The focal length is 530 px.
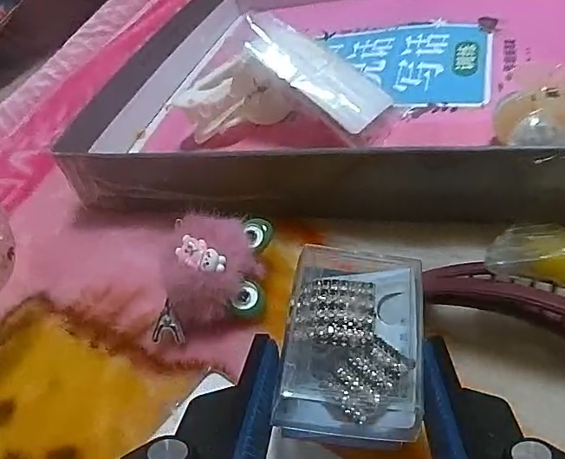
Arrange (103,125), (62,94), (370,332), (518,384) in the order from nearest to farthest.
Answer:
(370,332), (518,384), (103,125), (62,94)

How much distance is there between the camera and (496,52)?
0.26 metres

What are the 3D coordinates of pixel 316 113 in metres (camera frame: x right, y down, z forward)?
(0.015, -0.053, 0.239)

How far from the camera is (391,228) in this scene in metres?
0.20

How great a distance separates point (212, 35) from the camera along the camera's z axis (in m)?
0.38

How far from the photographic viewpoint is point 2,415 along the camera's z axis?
189mm

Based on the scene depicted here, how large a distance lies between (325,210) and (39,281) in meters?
0.15

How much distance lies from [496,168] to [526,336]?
0.06 metres

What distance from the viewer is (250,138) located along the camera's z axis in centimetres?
27.2

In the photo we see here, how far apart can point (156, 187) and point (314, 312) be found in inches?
5.38

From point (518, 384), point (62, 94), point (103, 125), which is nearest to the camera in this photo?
point (518, 384)

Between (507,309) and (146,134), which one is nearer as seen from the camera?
(507,309)

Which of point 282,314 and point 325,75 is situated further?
point 325,75

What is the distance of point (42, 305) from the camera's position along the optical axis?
23.0cm

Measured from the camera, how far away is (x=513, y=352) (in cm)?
15.1

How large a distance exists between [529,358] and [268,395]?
3.56 inches

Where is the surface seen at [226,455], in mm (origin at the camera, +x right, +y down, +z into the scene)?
(-10, 36, 81)

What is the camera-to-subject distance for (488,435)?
0.08m

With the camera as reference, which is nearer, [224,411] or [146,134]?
[224,411]

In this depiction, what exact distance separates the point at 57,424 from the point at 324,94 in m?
0.18

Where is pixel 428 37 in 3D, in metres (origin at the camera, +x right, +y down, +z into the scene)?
(0.083, -0.112, 0.287)

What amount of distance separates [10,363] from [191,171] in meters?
0.12

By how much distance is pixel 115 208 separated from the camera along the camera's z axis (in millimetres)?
263
